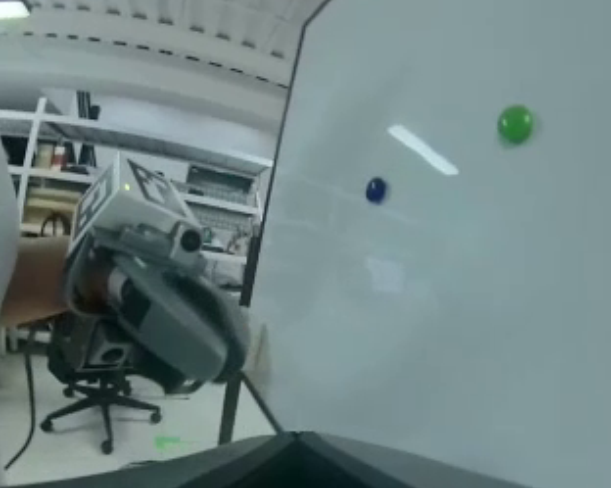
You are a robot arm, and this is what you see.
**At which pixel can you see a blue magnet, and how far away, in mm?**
(378, 193), 346 millimeters

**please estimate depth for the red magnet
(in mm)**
I can't tell, because I don't see any red magnet.

